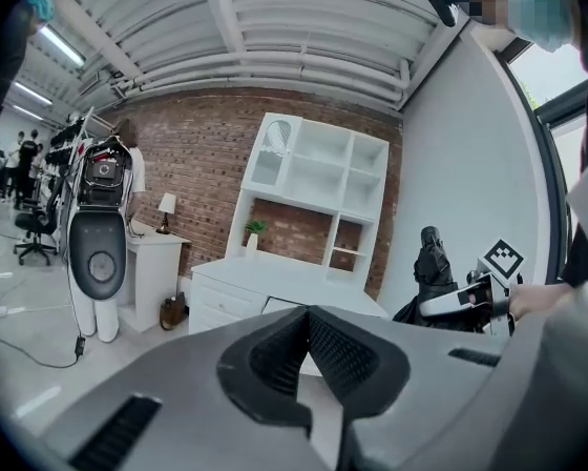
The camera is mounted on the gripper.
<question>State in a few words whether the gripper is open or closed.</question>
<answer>Closed, or nearly so</answer>
<question>Say the depth of the point at 355,230. Report lengths in m. Format: JSON</question>
<answer>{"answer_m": 1.34}</answer>
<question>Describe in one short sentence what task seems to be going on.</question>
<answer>No clear task is visible, but the gripper is empty and people and robotic equipment are nearby, so it may be a robot test or setup.</answer>
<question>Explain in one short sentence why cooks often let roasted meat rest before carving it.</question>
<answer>Resting helps the meat hold on to more of its juices when it is cut.</answer>
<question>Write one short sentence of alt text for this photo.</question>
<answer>A wide-angle view past dark gripper fingers shows white furniture against a brick wall in a bright workshop.</answer>
